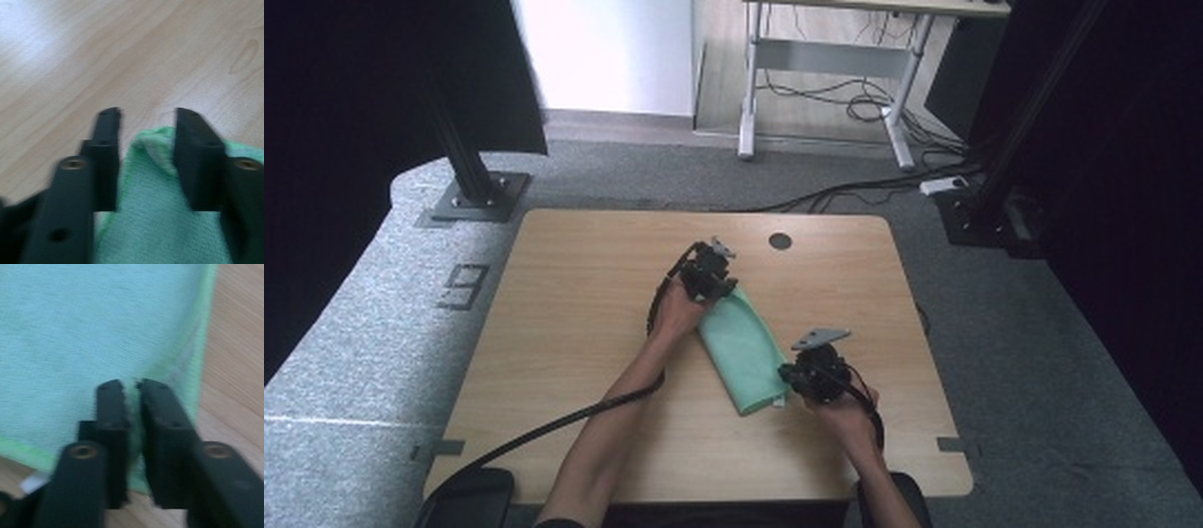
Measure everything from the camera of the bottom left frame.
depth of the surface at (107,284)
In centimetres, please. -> Maybe 16.2 centimetres.
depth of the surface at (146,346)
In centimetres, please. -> Maybe 14.7 centimetres.
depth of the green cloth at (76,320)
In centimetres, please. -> Maybe 15.1 centimetres.
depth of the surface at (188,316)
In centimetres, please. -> Maybe 15.7 centimetres.
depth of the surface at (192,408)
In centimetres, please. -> Maybe 14.0 centimetres.
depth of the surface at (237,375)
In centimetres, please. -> Maybe 14.9 centimetres.
